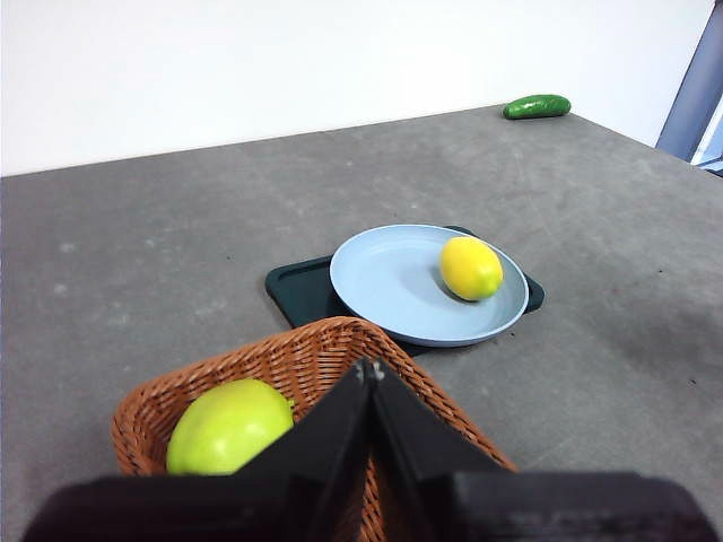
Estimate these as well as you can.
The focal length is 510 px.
Ranking the green cucumber at <537, 107> and the plate at <384, 272> by depth, the farther comes out as the green cucumber.
The camera is separated from the point at <656, 261> by 25.2 inches.
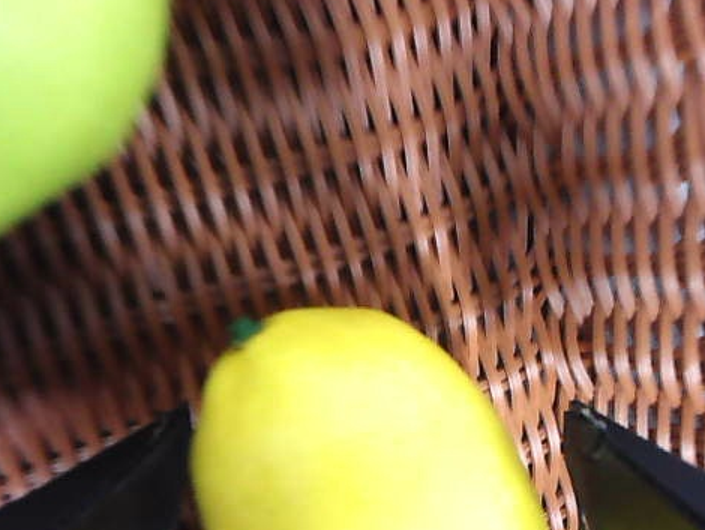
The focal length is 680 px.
Ranking the point at <501, 340> and the lemon at <369, 500> by depth, the farther comes out as the point at <501, 340>.
The camera is separated from the point at <495, 307> by 6.4 inches.
